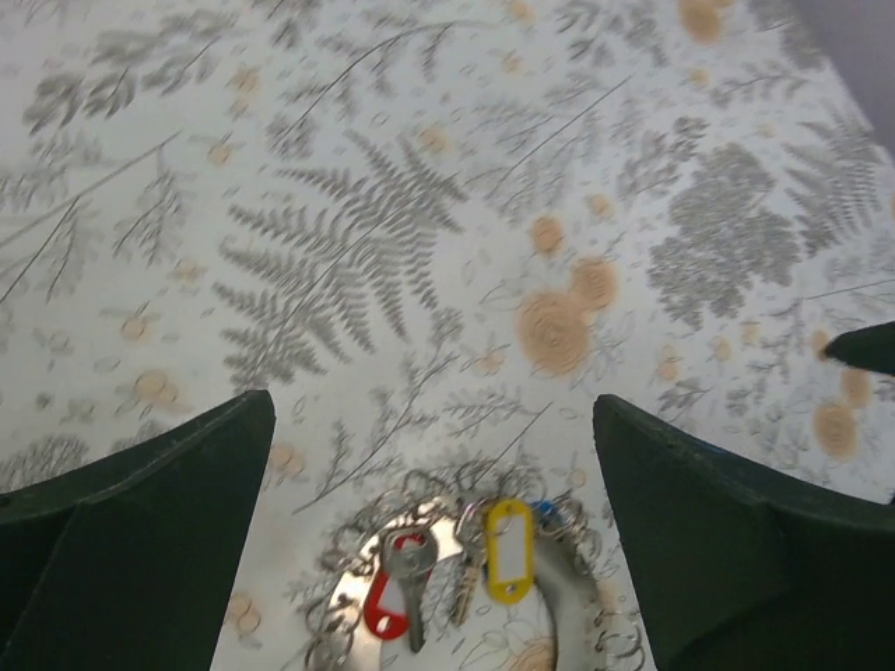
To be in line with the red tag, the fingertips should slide two centimetres to the left.
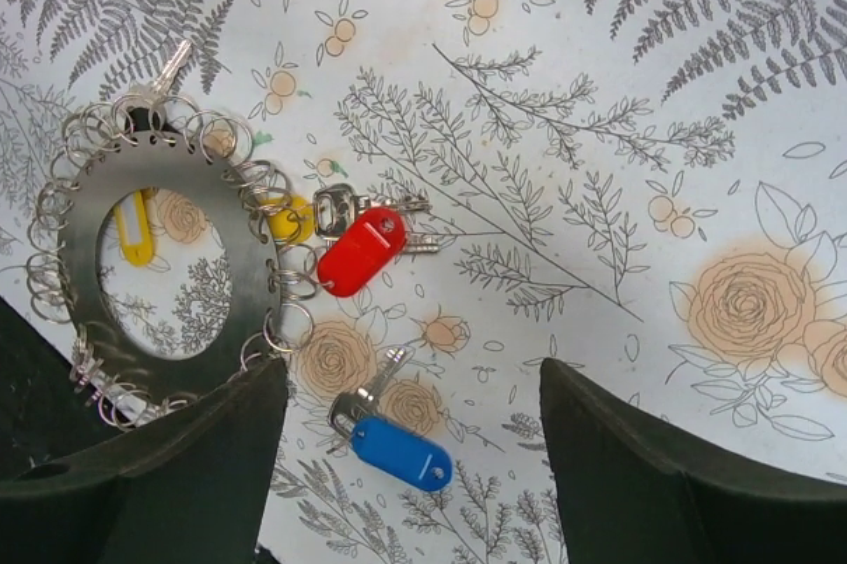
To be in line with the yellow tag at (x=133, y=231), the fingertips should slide fourteen centimetres to the left.
